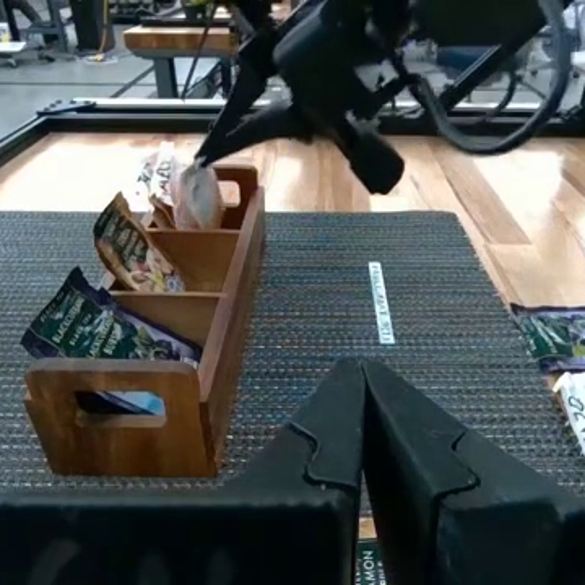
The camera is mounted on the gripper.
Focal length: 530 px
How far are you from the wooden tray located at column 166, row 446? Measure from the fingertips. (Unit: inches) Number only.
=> 6.1
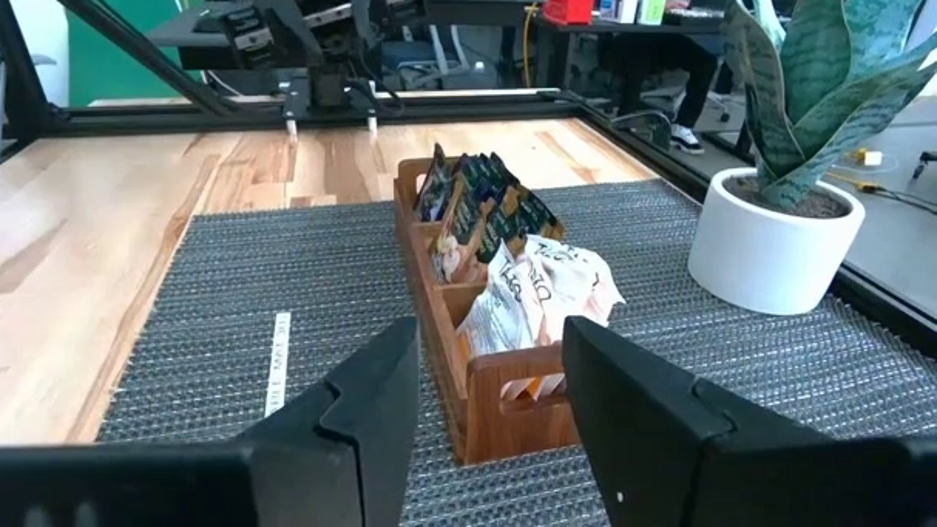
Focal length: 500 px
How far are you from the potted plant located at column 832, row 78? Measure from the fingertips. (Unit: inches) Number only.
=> 12.0
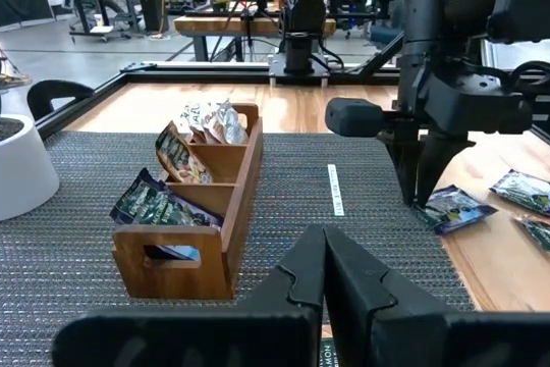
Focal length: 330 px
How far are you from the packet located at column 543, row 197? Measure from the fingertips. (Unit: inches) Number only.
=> 14.5
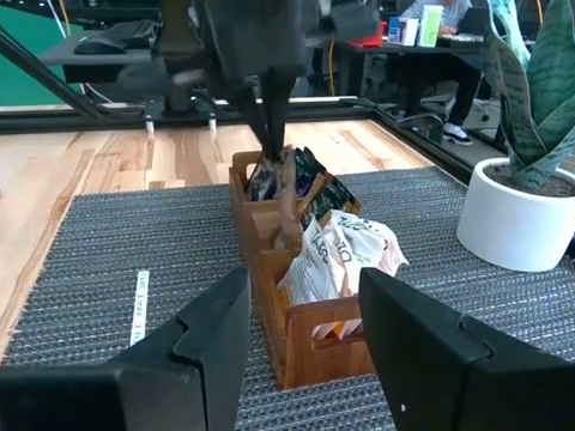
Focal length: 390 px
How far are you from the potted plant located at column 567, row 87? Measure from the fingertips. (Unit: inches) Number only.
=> 12.0
